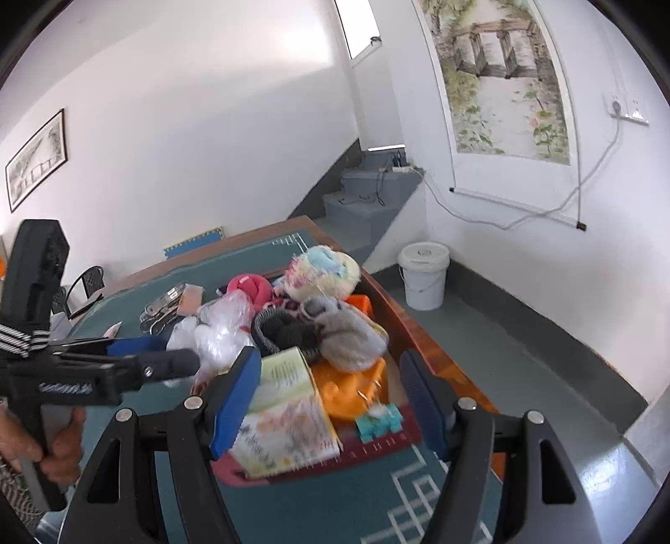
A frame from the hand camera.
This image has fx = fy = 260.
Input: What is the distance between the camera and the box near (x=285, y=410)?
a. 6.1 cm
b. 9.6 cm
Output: b
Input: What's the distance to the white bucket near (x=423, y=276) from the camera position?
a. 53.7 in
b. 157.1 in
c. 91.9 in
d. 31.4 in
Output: a
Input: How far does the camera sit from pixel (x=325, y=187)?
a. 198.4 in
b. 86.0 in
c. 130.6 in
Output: b
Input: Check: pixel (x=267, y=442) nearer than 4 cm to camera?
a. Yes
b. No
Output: b
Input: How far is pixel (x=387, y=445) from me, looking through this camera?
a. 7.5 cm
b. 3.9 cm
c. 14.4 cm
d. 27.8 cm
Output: c
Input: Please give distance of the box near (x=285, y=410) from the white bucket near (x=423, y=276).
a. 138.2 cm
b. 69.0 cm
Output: a
